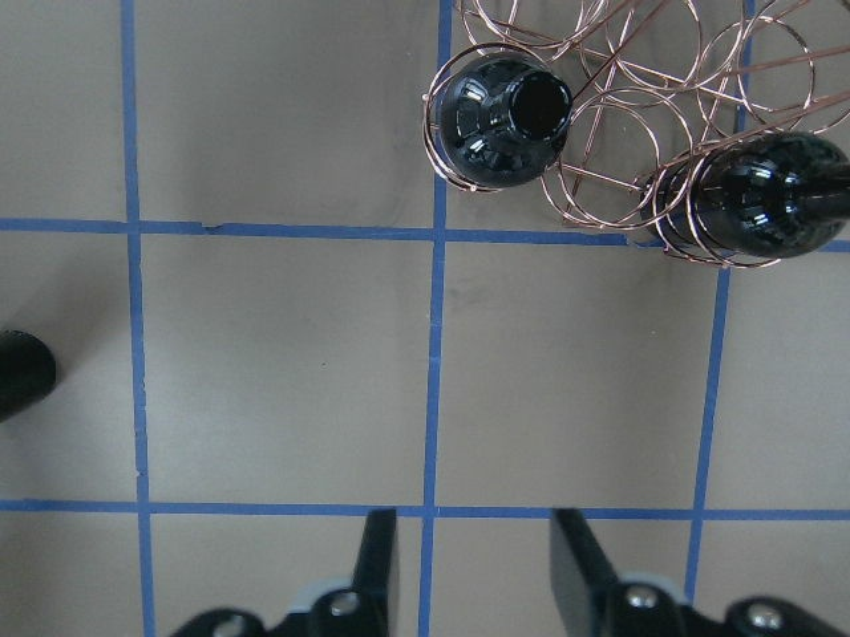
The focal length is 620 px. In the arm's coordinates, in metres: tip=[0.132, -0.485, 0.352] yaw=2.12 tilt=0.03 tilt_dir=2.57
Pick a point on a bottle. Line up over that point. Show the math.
Bottle: at (502, 112)
Going straight down, the gripper lands at: (430, 347)
Error right in the picture ≈ 0.024 m
Error up in the picture ≈ 0.132 m
Picture right, in the arm's axes = (cos(yaw), sin(yaw)) = (cos(2.12), sin(2.12)) = (-0.522, 0.853)
Picture up, in the arm's axes = (-sin(yaw), cos(yaw)) = (-0.853, -0.522)
Move = error right × picture right + error up × picture up = 0.024 × (-0.522, 0.853) + 0.132 × (-0.853, -0.522) = (-0.125, -0.048) m
Goal = tip + move = (0.132, -0.485) + (-0.125, -0.048) = (0.007, -0.533) m
Distance to move = √((-0.125)² + (-0.048)²) = 0.134 m
Lined up already (within 0.02 m)? 0.134 ≥ 0.02, so no
